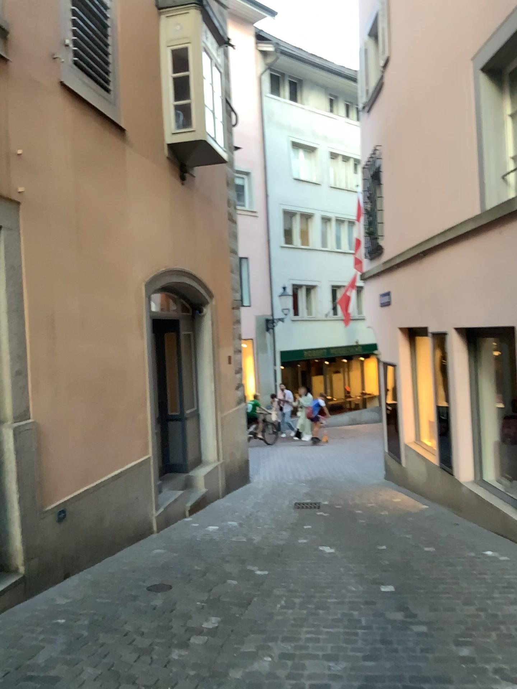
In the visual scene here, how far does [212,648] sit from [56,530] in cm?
177

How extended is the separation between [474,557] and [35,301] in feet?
13.4

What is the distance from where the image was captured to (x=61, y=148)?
15.5 feet

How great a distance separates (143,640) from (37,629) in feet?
2.21

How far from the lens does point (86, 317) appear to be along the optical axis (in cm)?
500

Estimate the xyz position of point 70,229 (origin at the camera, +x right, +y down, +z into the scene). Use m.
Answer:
(-1.55, -0.90, 4.79)

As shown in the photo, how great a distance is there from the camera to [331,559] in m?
4.84

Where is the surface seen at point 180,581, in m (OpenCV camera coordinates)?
(-0.58, 1.84, 4.34)

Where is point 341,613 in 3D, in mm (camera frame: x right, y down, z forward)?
(535, 1750, 3652)

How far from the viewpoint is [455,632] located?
10.8ft

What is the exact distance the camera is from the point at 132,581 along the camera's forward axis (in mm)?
4328

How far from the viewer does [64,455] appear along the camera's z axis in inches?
180

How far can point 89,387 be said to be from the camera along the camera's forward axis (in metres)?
4.98

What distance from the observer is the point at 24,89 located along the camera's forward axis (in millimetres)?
4219

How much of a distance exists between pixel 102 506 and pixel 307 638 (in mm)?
2348

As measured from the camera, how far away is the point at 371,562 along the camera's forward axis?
15.5ft
